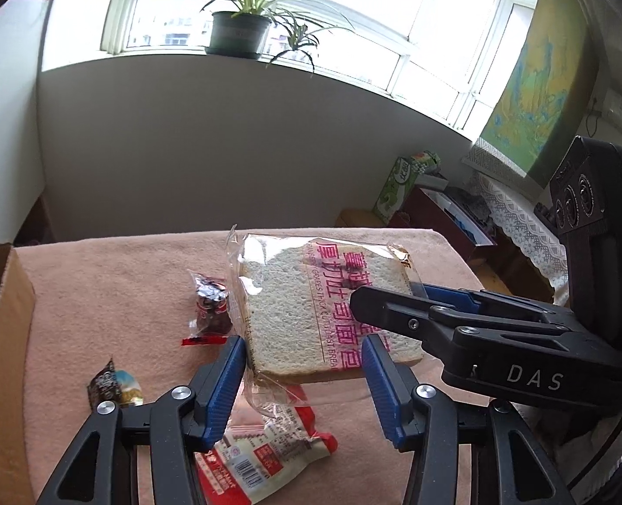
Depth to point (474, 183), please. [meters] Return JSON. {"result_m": 1.077}
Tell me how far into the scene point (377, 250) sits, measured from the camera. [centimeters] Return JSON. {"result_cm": 15.5}
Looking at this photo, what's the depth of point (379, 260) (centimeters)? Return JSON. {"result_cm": 15.1}
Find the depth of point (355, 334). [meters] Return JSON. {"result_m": 0.120}
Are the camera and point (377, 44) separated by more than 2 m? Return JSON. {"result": false}
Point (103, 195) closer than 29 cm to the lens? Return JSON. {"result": false}
